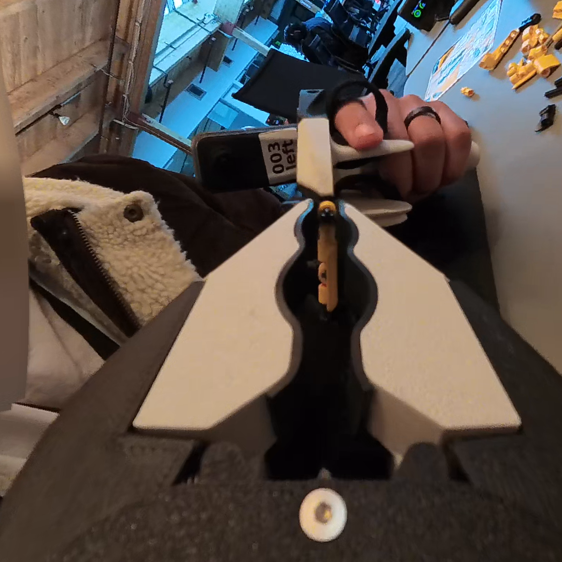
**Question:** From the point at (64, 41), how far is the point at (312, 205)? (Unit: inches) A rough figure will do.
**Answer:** 225in

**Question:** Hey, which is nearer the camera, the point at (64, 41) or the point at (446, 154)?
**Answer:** the point at (446, 154)

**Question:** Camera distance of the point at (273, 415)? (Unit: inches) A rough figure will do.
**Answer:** 3in

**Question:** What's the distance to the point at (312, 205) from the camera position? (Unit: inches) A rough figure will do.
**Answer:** 5in

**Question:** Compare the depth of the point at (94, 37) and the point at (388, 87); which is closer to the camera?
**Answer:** the point at (388, 87)

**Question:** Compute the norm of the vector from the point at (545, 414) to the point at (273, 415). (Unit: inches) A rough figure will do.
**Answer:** 2in

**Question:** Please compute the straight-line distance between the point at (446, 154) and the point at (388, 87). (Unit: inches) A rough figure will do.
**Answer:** 33in

